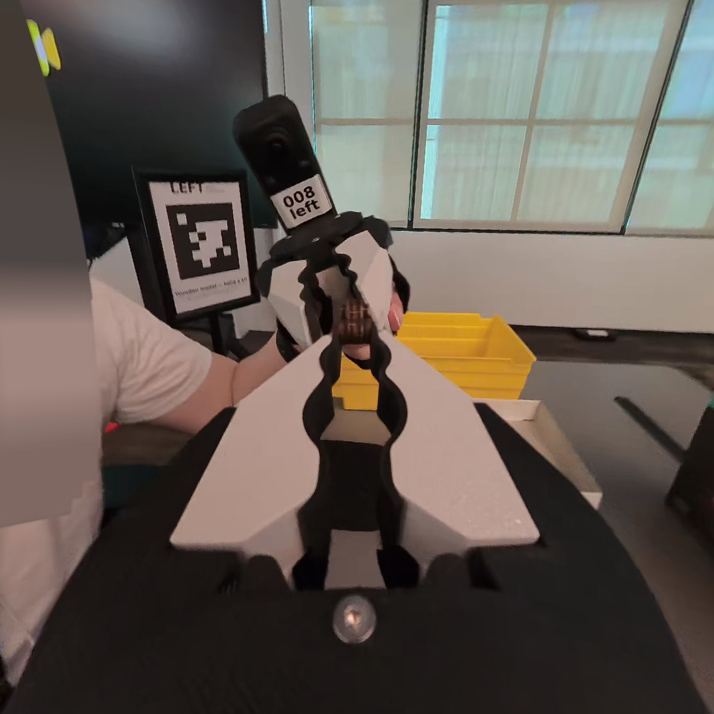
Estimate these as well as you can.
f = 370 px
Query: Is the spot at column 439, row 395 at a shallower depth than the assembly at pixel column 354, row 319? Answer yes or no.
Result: yes
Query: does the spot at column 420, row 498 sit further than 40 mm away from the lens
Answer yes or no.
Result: yes
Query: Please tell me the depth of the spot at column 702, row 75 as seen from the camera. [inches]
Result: 91.7 in
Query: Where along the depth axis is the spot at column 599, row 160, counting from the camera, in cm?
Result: 254.9 cm
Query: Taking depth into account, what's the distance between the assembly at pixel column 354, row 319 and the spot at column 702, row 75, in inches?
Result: 139.7 in
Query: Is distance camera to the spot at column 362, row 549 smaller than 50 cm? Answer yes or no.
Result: yes
